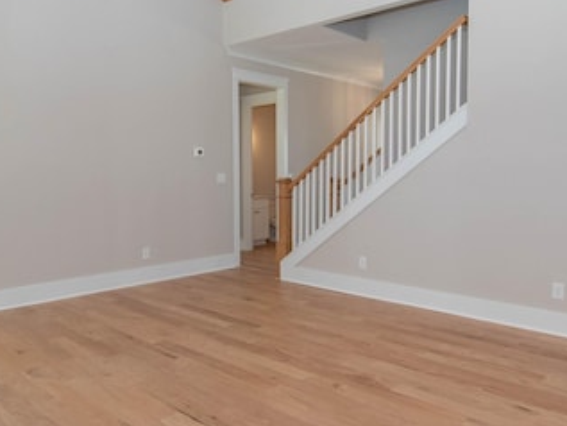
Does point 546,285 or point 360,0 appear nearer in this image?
point 546,285

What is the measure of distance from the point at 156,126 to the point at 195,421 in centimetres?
366

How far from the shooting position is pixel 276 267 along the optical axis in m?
6.13

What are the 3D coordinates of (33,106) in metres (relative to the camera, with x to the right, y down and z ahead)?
(-2.33, -1.01, 4.35)

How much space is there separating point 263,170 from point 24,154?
15.9ft

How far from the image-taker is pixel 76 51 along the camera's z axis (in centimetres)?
458

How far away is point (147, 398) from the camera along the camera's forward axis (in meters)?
2.62

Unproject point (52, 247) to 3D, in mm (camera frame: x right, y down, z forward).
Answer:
(-2218, 317, 4591)

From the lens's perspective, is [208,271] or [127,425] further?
[208,271]

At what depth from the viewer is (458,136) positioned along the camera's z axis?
391 centimetres

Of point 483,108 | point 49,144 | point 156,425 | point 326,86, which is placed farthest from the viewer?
point 326,86

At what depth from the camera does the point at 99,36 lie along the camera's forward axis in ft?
15.5

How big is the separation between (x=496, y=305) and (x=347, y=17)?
9.89ft

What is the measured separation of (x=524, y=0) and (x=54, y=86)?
13.7ft

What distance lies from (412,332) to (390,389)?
102cm

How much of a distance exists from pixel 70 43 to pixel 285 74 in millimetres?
3017

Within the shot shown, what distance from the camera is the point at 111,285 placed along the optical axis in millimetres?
5014

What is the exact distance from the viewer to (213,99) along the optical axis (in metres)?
5.78

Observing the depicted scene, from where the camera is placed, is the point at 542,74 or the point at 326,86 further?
the point at 326,86

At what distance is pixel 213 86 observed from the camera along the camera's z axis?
5774 millimetres

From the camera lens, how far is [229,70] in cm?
595

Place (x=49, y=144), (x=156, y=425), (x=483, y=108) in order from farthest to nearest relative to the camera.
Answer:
(x=49, y=144) → (x=483, y=108) → (x=156, y=425)

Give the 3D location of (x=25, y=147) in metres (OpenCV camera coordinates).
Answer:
(-2.37, -0.62, 4.34)
